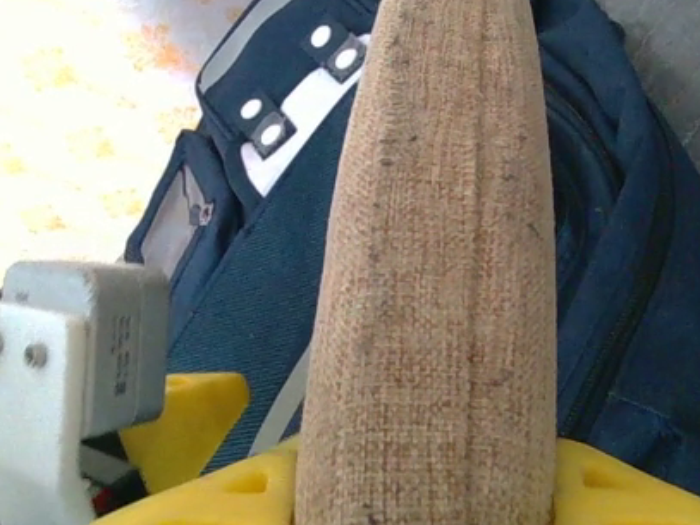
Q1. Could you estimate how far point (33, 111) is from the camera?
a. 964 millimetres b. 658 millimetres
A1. b. 658 millimetres

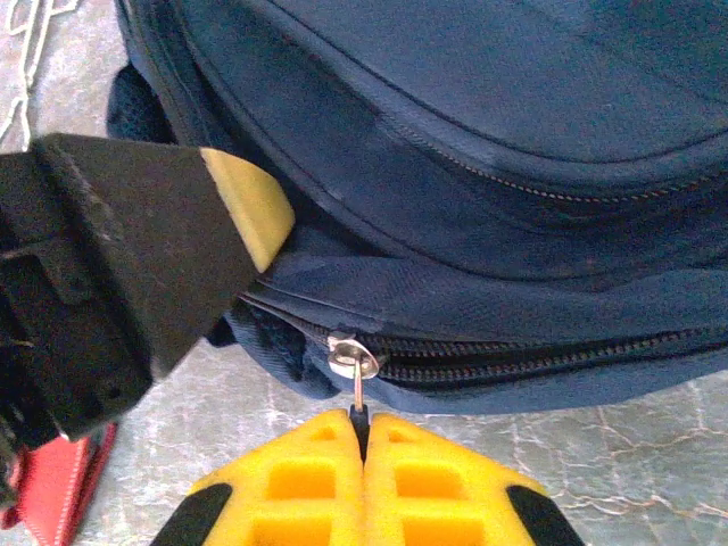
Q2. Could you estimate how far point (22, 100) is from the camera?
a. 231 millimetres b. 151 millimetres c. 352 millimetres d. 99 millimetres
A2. c. 352 millimetres

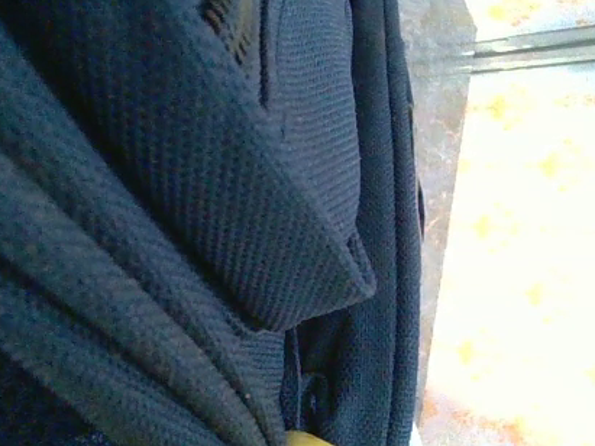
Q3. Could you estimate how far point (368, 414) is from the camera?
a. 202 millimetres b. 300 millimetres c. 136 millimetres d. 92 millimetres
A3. c. 136 millimetres

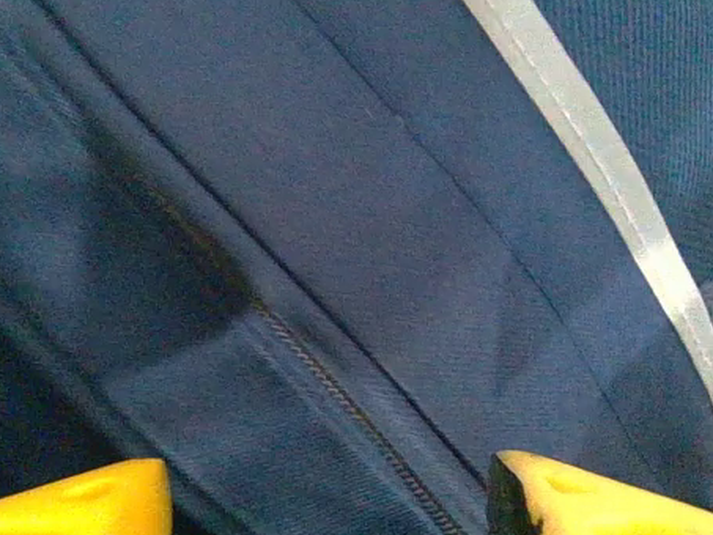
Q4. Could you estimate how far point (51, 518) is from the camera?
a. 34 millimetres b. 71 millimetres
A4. b. 71 millimetres

